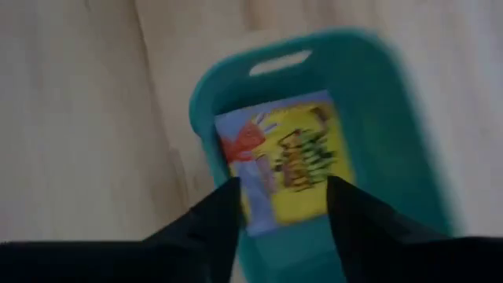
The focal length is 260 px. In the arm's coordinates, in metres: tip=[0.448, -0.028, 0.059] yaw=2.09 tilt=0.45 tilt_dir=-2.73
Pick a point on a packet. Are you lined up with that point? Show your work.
Packet: pixel (287, 160)
Going straight down, the gripper lands at: (268, 181)
Error right in the image: about 0.010 m
Error up in the image: about 0.012 m
Image right, in the arm's axes = (cos(yaw), sin(yaw)) = (cos(2.09), sin(2.09)) = (-0.496, 0.868)
Image up, in the arm's axes = (-sin(yaw), cos(yaw)) = (-0.868, -0.496)
Move = error right * image right + error up * image up = 0.010 * (-0.496, 0.868) + 0.012 * (-0.868, -0.496) = (-0.015, 0.003) m
New position = tip + move = (0.448, -0.028) + (-0.015, 0.003) = (0.433, -0.025) m
Distance to move = sqrt((-0.015)^2 + 0.003^2) = 0.015 m
Lined up (within 0.02 m)? 0.015 < 0.02, so yes
